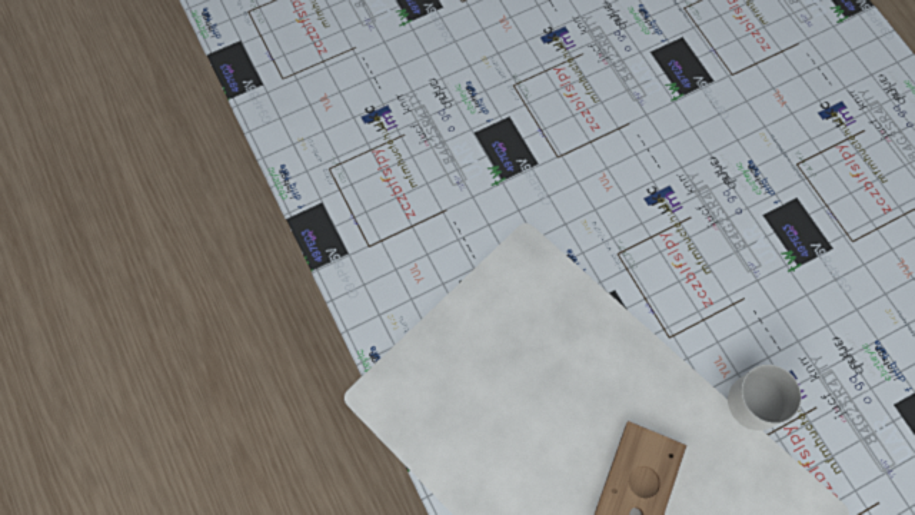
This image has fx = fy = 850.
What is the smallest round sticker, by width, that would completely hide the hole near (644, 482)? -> 3.1 cm
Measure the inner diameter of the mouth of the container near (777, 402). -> 5.7 cm
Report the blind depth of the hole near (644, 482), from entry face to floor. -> 0.7 cm
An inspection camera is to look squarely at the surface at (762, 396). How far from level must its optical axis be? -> 90 deg
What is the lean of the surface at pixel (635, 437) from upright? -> 90 deg
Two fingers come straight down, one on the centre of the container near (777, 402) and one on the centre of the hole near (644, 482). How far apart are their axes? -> 15.0 cm
